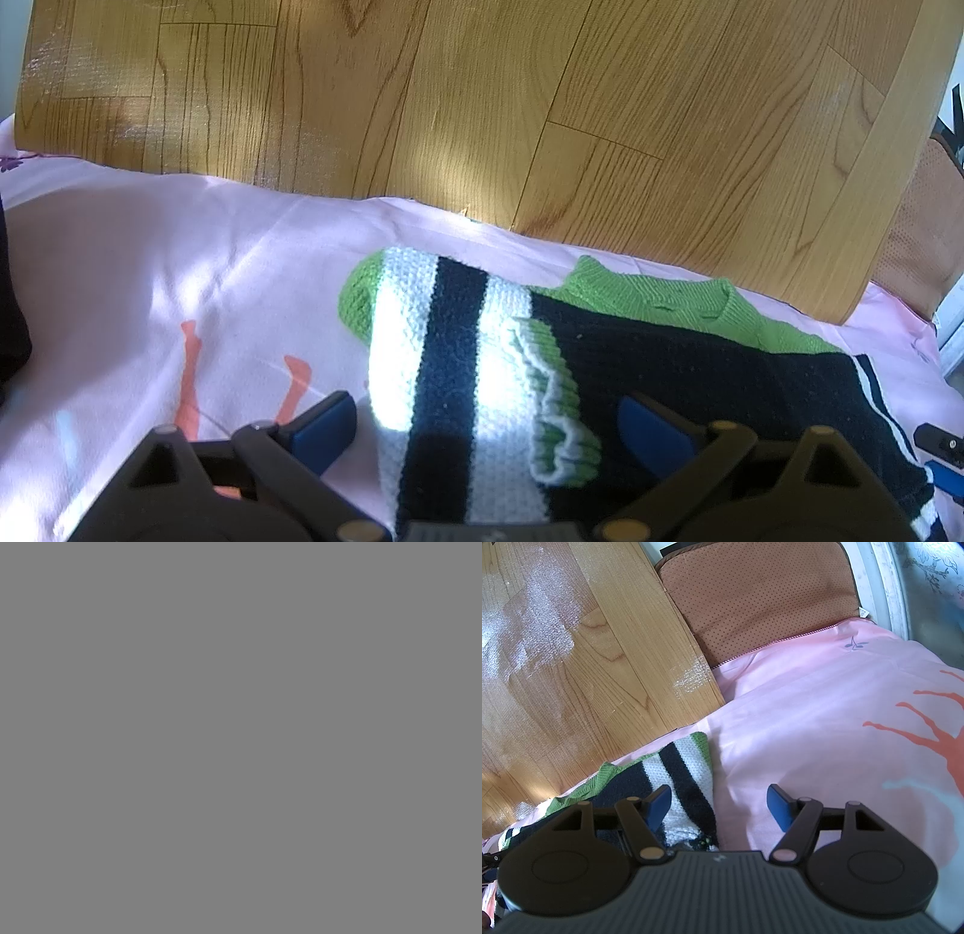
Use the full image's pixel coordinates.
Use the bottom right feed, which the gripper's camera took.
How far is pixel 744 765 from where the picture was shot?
0.21 metres

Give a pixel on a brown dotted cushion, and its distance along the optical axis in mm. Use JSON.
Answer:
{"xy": [768, 594], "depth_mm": 244}

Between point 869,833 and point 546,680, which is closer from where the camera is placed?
point 869,833

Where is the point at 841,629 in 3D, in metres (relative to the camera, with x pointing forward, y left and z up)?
(0.280, -0.191, 0.175)

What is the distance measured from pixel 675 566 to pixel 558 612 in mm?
169

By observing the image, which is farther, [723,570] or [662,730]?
[662,730]

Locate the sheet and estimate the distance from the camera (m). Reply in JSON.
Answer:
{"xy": [814, 723], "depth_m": 0.205}

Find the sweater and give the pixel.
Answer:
(675, 771)

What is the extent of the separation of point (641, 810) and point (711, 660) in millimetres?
247

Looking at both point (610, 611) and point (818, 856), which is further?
point (610, 611)

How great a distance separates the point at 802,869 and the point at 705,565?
30.1 centimetres

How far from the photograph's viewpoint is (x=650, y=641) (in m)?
0.25

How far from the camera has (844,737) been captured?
176 mm

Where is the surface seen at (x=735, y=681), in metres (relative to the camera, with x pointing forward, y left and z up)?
(0.300, -0.019, 0.082)

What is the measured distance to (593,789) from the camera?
27.4 centimetres

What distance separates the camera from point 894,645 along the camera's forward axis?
243 mm

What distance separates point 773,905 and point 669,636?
281mm

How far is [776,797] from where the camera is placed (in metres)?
0.11

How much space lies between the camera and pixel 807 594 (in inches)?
9.96

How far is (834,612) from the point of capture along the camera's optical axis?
0.28 metres
